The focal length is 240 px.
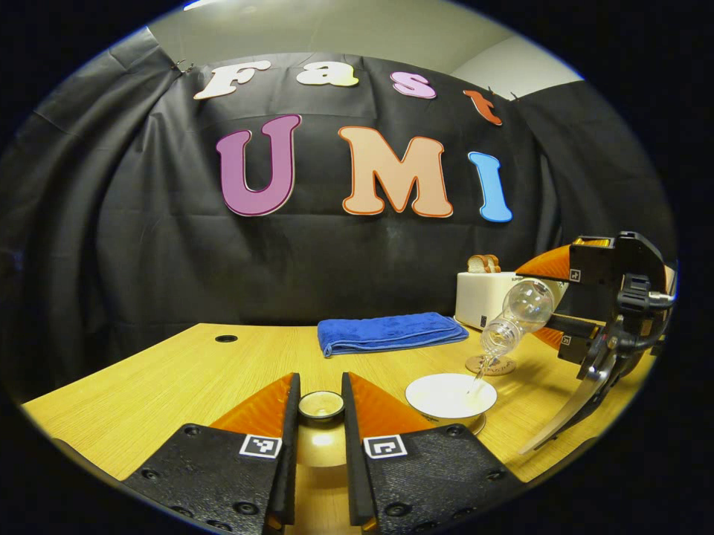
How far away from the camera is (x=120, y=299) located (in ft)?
1.345

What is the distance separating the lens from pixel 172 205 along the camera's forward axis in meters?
0.505

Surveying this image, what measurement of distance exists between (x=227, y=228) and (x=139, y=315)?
40.2cm

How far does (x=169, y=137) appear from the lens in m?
0.457

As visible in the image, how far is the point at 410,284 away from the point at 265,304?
0.412 meters

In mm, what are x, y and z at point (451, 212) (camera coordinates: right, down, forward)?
(302, -192, 689)

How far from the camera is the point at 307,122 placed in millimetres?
599

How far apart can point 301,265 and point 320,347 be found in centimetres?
26.2

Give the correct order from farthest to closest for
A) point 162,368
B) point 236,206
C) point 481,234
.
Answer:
point 481,234 > point 236,206 > point 162,368

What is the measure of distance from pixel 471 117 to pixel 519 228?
0.547 m

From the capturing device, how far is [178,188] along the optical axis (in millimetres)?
507

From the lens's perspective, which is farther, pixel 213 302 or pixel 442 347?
pixel 213 302

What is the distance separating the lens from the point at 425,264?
26.66 inches

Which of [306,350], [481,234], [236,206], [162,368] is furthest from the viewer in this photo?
[481,234]

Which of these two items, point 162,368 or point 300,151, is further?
point 300,151

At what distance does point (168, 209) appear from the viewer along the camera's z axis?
50.0cm

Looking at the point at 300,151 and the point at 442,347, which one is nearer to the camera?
the point at 442,347

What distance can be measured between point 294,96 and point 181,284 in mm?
791

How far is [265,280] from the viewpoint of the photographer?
60.2 centimetres

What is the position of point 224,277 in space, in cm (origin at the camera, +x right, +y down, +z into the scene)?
(-35.9, 3.1, 57.8)

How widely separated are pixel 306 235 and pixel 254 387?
0.451 meters

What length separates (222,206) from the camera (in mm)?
571

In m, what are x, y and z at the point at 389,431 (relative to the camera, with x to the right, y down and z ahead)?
(0.018, 0.080, 0.080)
